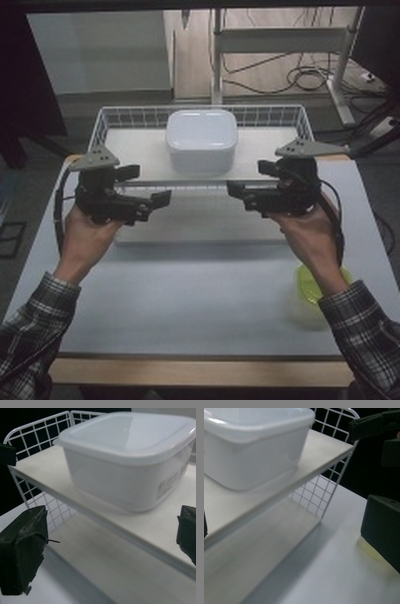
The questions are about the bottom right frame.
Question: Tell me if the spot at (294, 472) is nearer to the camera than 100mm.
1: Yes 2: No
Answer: 2

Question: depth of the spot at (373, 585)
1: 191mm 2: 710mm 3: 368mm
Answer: 3

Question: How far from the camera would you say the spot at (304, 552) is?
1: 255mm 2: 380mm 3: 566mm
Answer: 2

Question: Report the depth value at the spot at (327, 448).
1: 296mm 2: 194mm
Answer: 1

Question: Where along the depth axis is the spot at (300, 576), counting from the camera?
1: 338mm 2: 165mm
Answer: 1

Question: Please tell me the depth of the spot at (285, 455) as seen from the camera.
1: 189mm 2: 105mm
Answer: 1

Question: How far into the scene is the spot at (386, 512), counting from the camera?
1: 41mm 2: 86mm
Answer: 2

